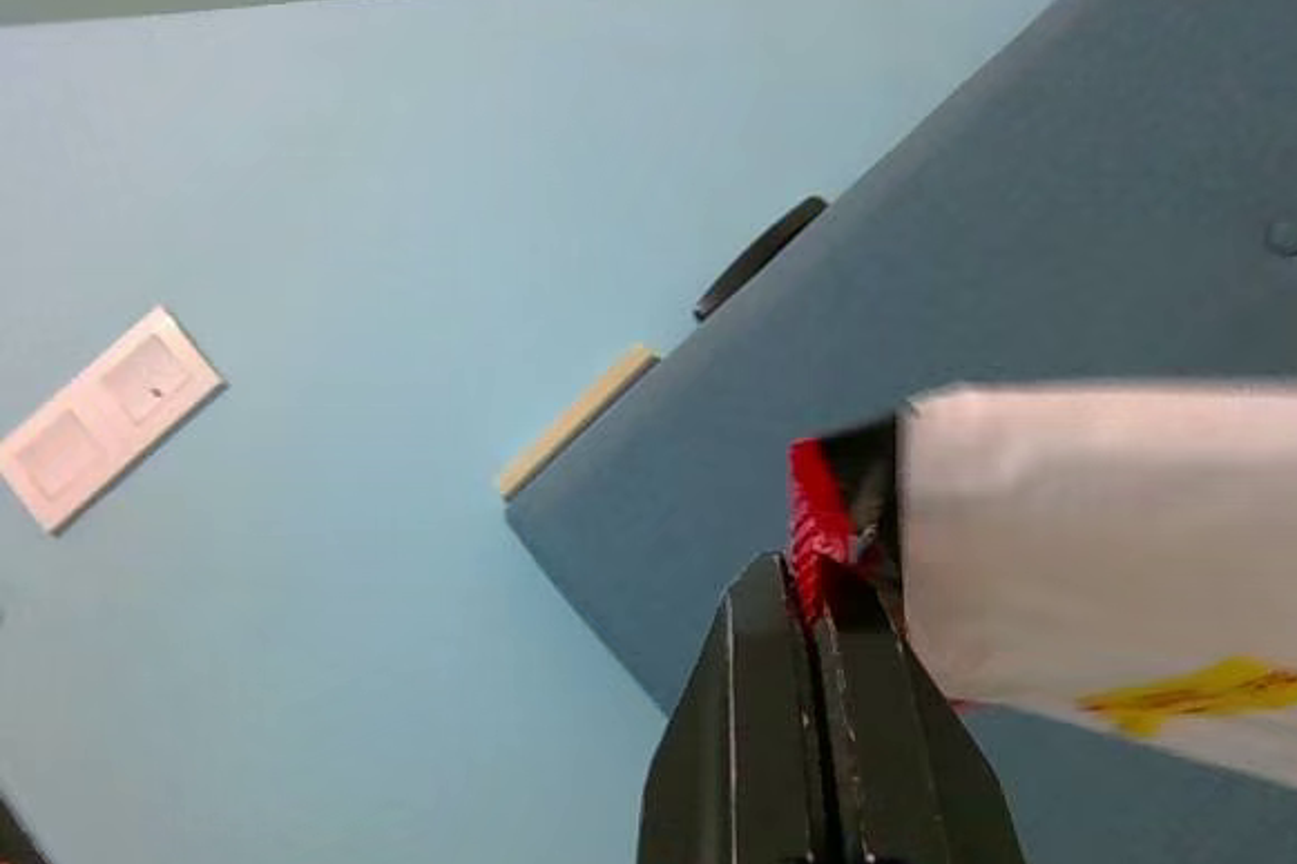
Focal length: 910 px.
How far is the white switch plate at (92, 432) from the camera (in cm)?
67.2
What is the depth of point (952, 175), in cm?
58.4
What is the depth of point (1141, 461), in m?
0.09
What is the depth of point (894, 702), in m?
0.08
